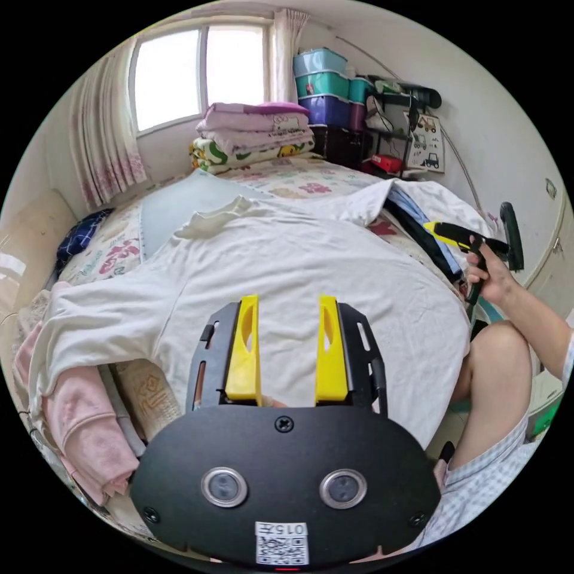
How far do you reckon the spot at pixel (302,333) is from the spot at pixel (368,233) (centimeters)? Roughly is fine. 45 centimetres
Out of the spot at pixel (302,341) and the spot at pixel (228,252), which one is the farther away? the spot at pixel (228,252)
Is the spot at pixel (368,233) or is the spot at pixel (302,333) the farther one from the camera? the spot at pixel (368,233)
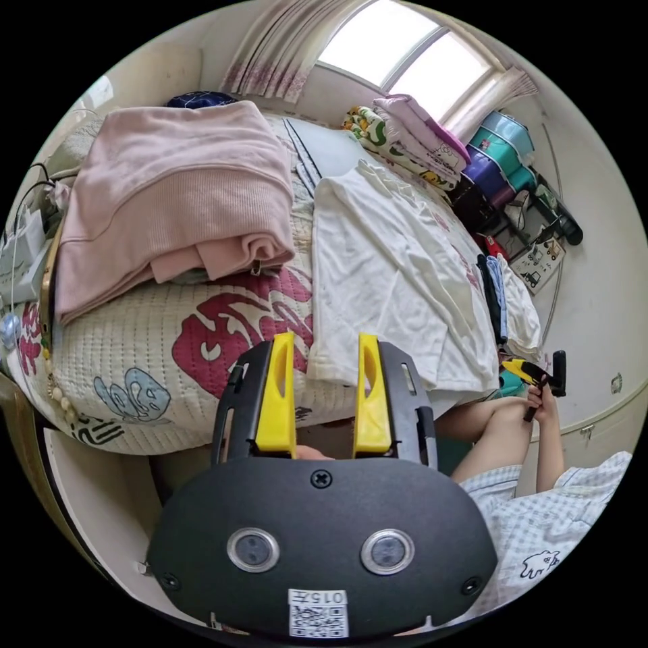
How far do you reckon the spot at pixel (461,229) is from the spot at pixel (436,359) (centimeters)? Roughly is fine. 172 centimetres
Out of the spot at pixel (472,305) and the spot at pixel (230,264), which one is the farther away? the spot at pixel (472,305)
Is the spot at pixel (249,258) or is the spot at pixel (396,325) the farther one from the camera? the spot at pixel (396,325)
